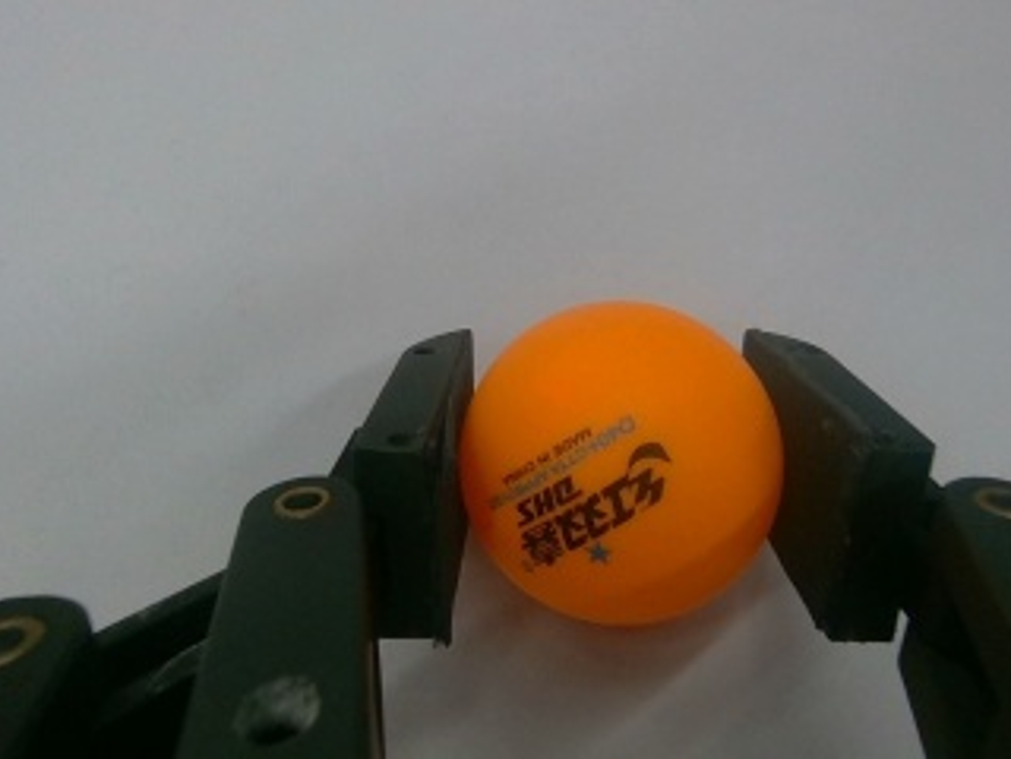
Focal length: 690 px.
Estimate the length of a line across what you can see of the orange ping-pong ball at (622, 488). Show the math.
Real size: about 3.2 cm
Edges: (622, 305), (622, 624)
Size in pixels = 624 - 305 = 319 px
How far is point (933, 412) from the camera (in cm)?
11.6
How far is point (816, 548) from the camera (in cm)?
7.6
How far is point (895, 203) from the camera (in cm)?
13.8
